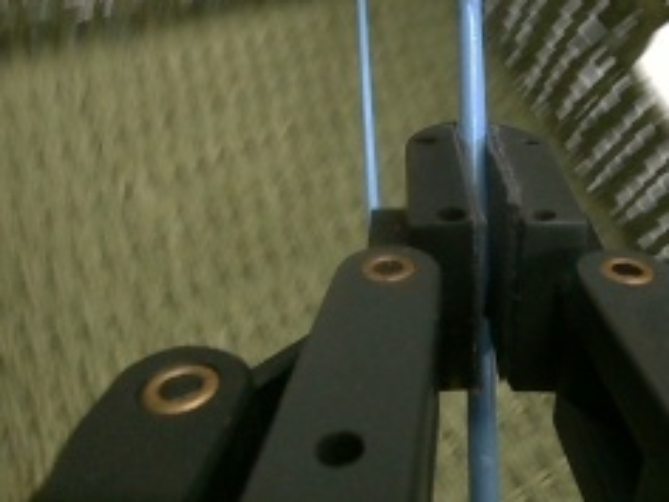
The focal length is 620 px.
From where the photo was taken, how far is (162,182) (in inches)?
10.27

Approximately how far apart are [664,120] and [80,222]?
230 millimetres

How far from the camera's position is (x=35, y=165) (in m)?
0.258

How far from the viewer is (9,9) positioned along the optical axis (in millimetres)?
268

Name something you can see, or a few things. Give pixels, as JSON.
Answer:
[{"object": "hanger", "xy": [471, 77]}]

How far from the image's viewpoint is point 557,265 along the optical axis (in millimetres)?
77

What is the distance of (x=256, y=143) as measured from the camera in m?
0.276

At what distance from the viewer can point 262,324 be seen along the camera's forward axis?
23.7 cm

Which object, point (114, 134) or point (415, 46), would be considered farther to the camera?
point (415, 46)

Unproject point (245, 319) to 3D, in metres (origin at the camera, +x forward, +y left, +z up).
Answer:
(0.238, 0.032, -0.025)

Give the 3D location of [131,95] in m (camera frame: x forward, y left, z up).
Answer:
(0.278, 0.084, 0.067)

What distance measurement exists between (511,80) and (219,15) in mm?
144

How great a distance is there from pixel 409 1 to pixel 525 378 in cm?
28.8

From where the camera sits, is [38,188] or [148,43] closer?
[38,188]

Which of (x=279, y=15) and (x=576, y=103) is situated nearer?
(x=576, y=103)

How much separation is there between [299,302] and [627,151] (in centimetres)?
15.2

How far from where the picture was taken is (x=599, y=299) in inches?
2.60

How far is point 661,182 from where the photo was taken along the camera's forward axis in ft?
0.779
